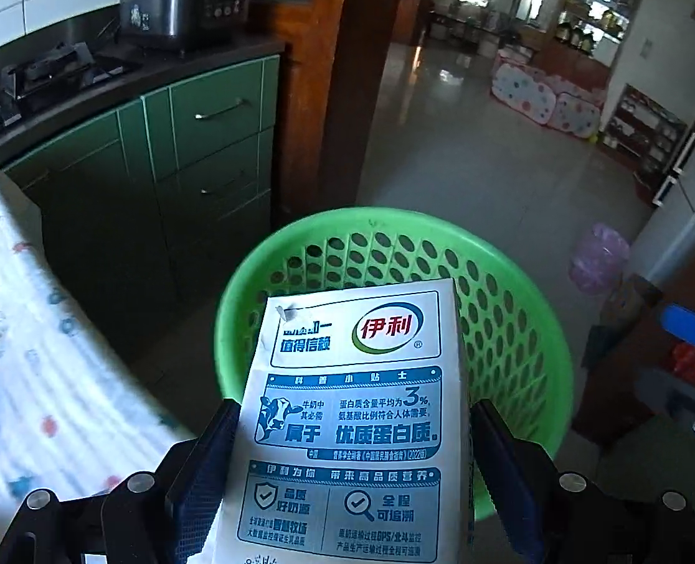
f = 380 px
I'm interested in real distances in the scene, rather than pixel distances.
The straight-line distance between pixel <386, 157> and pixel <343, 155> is 0.91 meters.
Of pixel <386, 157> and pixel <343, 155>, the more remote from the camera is pixel <386, 157>.
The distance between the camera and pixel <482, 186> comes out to 1.95 meters.
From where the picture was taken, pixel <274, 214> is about 1.25 meters away.
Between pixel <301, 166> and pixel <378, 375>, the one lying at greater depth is pixel <301, 166>.
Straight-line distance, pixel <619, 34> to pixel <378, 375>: 4.82 meters.
